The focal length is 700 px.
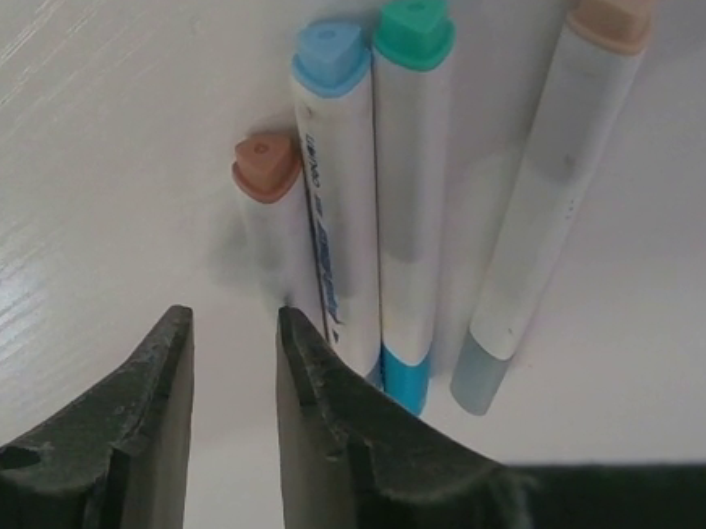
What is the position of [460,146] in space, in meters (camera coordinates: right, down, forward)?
(0.020, -0.022, 0.136)

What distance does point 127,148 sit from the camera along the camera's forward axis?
123 millimetres

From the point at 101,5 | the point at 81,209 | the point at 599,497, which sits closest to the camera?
the point at 599,497

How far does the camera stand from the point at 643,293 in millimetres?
184

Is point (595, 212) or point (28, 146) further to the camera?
point (595, 212)

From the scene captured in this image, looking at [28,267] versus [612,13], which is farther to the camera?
[28,267]

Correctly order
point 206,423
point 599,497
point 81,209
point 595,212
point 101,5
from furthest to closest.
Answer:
point 206,423, point 595,212, point 81,209, point 101,5, point 599,497

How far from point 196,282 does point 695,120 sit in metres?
0.105

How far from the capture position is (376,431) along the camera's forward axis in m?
0.085

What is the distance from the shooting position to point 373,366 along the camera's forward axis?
17.9cm

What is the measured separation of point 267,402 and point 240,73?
0.113m

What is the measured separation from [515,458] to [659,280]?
0.315 ft

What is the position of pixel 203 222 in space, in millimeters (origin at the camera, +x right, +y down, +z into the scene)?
(-31, -9, 141)

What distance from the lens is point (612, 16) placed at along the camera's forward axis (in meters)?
0.110

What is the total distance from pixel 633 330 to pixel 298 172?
11.3 cm

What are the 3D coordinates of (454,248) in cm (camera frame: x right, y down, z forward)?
(2.1, -0.4, 15.9)

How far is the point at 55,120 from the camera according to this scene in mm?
116

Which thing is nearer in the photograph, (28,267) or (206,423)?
(28,267)

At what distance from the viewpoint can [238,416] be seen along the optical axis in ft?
0.677

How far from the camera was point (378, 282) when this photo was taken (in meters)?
0.156

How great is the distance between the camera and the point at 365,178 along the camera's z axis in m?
0.129

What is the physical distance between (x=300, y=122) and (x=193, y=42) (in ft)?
0.073

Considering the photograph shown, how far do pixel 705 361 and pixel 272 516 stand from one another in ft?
0.519
